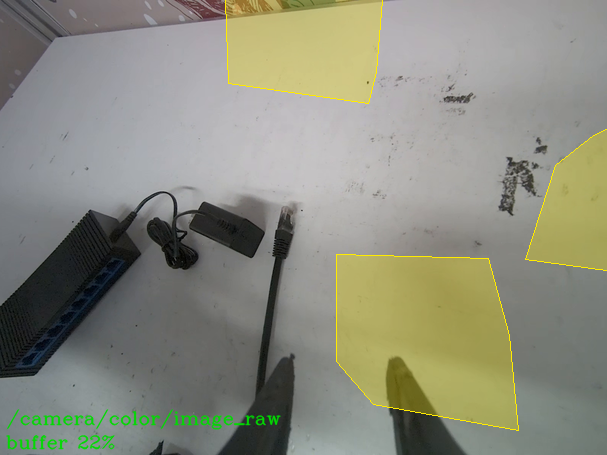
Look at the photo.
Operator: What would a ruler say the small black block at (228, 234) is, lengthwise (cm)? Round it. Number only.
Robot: 6
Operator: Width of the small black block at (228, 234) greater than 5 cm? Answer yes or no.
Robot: No
